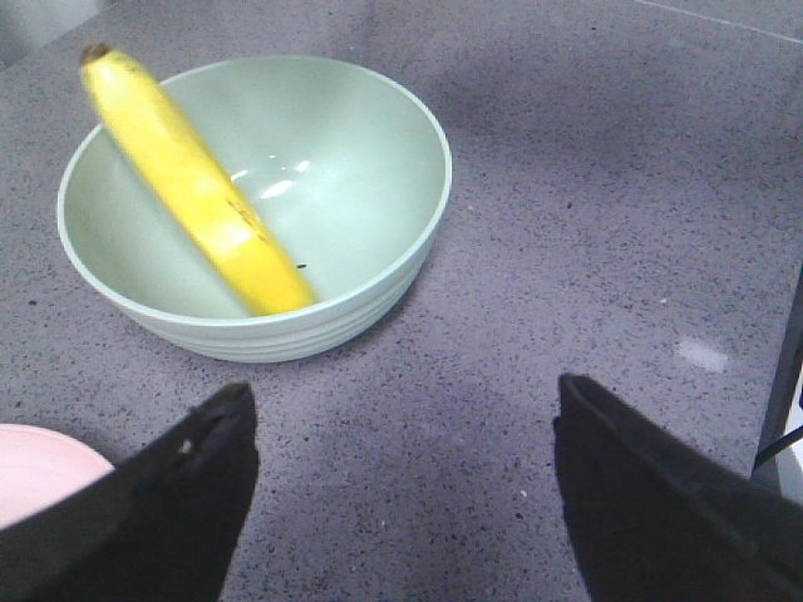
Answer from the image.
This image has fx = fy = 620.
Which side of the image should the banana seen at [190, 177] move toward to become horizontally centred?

Right

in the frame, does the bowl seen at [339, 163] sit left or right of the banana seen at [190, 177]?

Right

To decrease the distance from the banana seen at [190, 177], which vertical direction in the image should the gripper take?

Up

